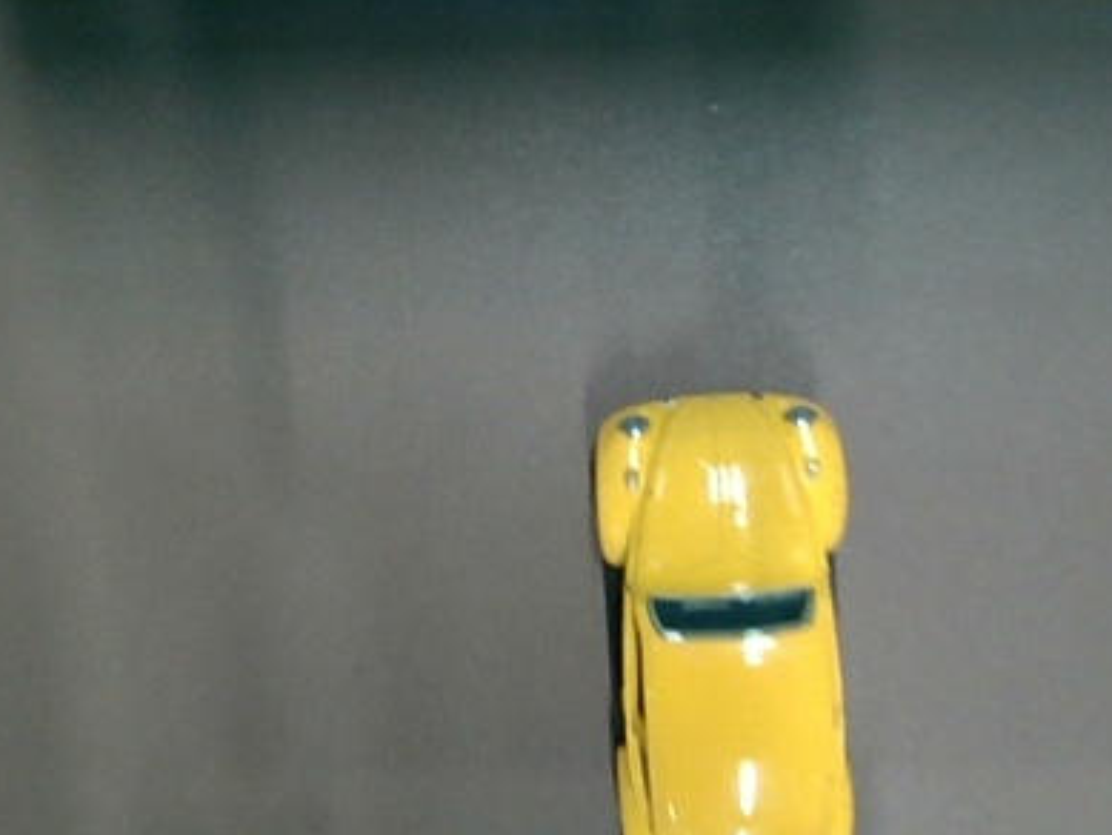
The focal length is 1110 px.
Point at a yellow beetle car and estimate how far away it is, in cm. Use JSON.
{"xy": [718, 487], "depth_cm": 19.9}
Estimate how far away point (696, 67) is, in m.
0.214
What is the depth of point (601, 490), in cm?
20.7
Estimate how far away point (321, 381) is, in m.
0.224
